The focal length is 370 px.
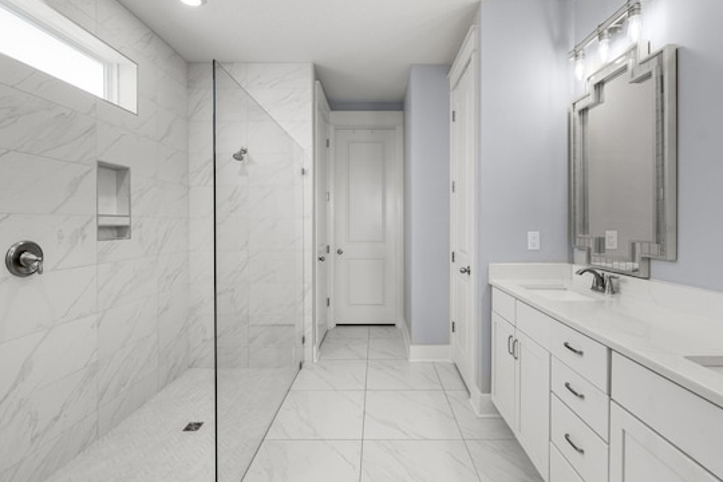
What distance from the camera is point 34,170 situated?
5.80 feet

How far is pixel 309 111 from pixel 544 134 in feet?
6.15

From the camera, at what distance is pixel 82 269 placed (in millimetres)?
2088

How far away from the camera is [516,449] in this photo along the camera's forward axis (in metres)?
2.00

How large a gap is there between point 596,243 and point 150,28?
126 inches

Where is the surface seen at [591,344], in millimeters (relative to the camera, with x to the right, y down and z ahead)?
(750, 336, 1191)

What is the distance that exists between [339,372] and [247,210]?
1740 mm

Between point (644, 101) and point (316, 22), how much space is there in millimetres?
2012

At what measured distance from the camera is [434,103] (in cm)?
319

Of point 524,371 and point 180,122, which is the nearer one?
point 524,371

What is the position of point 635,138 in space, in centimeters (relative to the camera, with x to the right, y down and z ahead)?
(123, -46, 159)

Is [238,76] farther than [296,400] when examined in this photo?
Yes

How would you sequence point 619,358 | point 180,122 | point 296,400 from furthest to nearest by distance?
1. point 180,122
2. point 296,400
3. point 619,358

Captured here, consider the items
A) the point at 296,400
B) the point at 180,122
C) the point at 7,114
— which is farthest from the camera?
the point at 180,122

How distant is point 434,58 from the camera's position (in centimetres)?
304

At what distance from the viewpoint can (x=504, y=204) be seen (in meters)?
2.24

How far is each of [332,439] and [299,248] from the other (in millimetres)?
1444

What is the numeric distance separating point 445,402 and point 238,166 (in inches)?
78.3

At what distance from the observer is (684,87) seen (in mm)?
1355

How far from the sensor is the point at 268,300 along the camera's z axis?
218 cm

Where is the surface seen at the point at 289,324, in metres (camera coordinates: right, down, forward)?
(-0.50, 0.59, 2.70)

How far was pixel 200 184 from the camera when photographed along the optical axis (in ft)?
10.4

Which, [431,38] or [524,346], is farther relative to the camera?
[431,38]
